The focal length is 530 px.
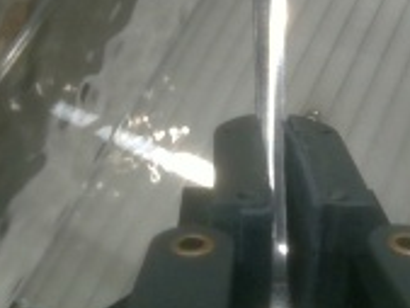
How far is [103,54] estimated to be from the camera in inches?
7.84

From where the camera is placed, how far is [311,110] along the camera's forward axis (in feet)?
0.702

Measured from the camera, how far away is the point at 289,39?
228 millimetres

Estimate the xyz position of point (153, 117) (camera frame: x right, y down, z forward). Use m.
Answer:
(-0.022, -0.016, 0.228)

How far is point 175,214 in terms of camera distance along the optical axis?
0.688 feet

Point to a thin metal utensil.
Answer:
[268, 13]

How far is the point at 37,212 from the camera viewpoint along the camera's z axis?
0.659 ft

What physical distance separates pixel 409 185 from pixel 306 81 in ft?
0.194

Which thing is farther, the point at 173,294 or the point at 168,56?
the point at 168,56

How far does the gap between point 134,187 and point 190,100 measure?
0.044 metres

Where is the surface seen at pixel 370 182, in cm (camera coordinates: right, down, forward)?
(6.3, 1.1, 19.8)

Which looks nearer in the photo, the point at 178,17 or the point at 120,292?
the point at 120,292

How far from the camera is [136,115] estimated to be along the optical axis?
22.9 cm

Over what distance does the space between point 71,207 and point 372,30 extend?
14.7 centimetres

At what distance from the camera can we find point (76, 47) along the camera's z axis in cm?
18.3

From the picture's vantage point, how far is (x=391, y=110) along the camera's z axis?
207 millimetres

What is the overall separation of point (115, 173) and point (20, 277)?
0.176 ft

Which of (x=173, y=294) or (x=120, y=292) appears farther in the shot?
(x=120, y=292)
